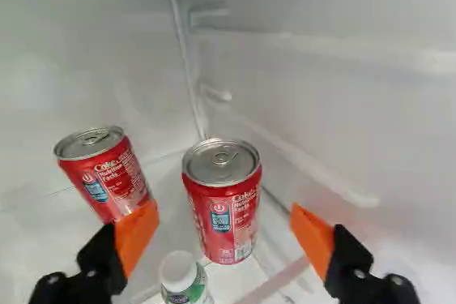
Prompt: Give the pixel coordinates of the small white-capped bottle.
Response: (186, 291)

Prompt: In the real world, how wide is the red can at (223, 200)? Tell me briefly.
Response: The red can at (223, 200) is approximately 4.8 centimeters in width.

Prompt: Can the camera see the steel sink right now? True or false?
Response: false

